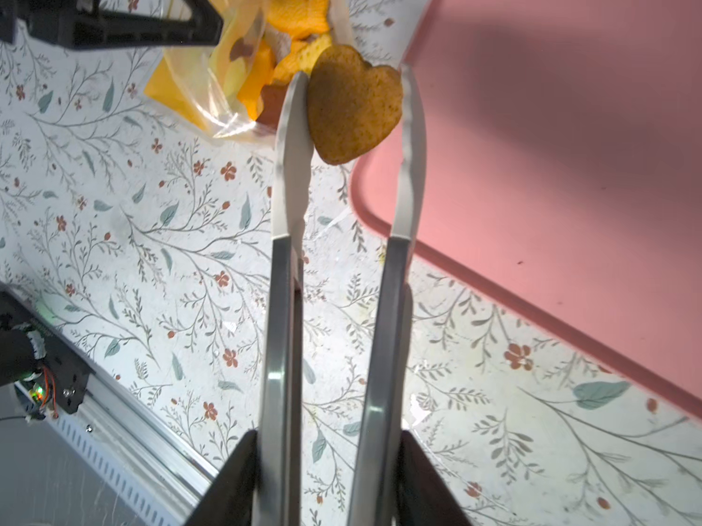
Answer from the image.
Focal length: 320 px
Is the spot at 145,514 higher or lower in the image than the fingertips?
Lower
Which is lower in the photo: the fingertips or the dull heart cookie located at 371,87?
The fingertips
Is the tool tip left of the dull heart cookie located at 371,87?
Yes
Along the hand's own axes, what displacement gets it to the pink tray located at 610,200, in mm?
Right by 170 millimetres, up by 37 millimetres, forward by 130 millimetres
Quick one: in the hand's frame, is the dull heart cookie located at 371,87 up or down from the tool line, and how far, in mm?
Up by 92 millimetres
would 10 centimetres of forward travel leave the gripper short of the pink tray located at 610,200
Yes
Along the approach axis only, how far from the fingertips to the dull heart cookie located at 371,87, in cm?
7.5 centimetres
